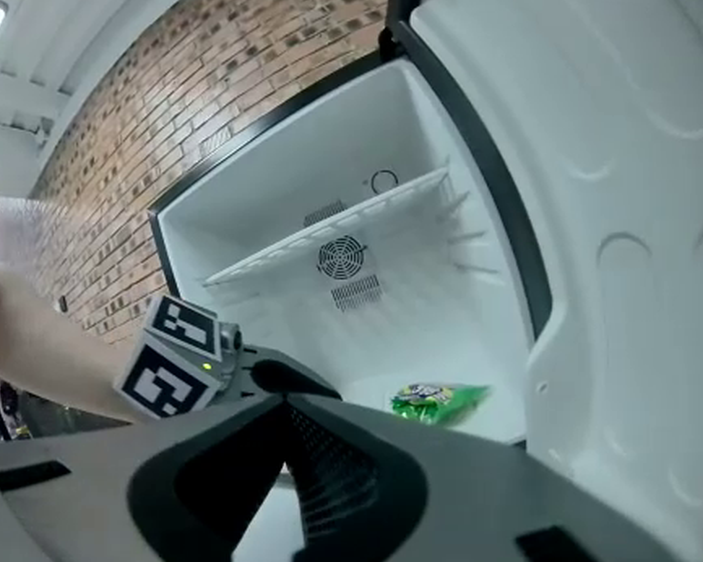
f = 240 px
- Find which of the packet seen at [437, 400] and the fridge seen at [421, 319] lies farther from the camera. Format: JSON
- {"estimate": "fridge"}
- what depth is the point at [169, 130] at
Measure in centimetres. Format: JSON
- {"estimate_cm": 60.0}
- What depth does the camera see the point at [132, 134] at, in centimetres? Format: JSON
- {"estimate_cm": 61.7}
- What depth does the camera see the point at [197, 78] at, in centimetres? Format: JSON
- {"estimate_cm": 56.6}
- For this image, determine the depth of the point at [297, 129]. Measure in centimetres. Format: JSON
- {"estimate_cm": 24.4}
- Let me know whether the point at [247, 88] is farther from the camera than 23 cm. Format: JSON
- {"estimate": true}
